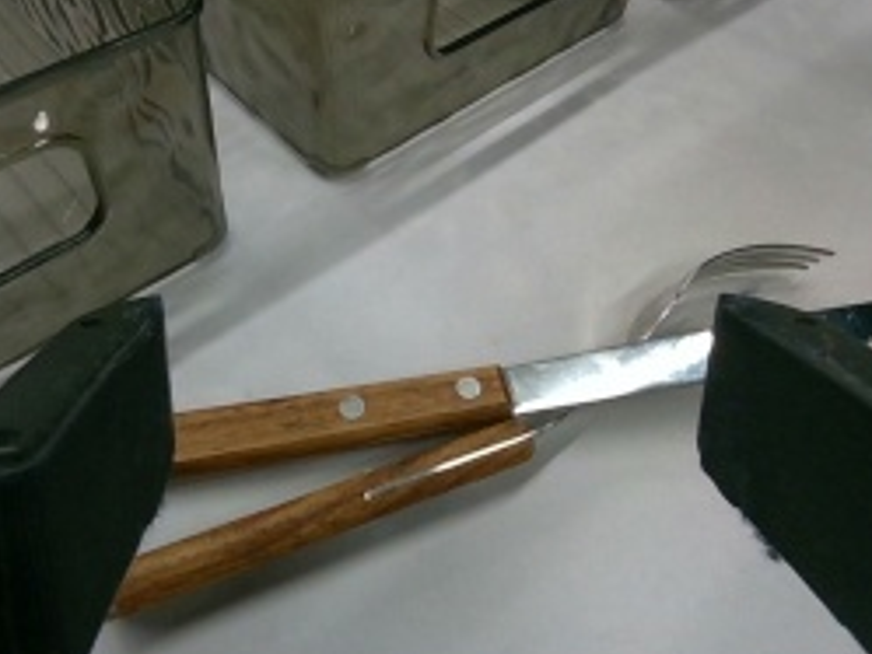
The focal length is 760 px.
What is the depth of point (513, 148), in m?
0.250
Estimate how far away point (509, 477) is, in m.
0.181
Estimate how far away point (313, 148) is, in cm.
23.1
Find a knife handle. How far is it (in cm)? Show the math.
Location: (236, 435)
Endpoints: (336, 389), (345, 447)
Size in pixels = √((345 - 336)² + (447 - 389)²) = 59 px
Actual size ≈ 1.4 cm
Depth = focal length · actual size / size in pixels = 760 · 1.4 / 59 = 18.0 cm
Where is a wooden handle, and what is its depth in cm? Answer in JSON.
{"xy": [236, 547], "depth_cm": 15.4}
